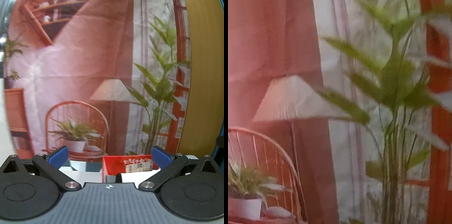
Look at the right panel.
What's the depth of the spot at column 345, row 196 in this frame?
76.1 cm.
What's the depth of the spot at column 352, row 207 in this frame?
76.4 cm.
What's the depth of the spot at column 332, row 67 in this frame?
68.8 cm.
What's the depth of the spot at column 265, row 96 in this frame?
72.9 cm.
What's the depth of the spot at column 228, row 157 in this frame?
78.7 cm.
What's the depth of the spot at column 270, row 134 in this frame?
75.0 cm.
